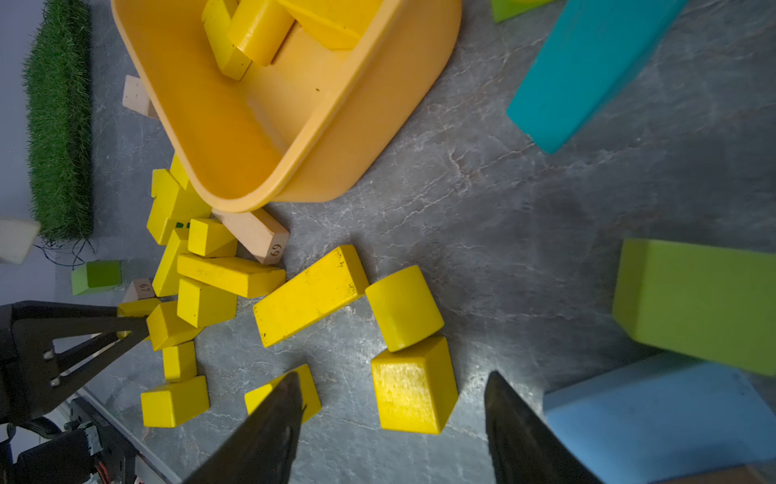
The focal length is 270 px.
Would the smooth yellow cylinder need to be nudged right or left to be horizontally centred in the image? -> right
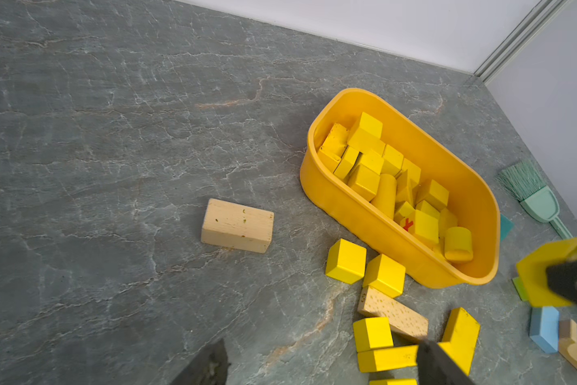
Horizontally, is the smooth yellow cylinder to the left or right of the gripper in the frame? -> right
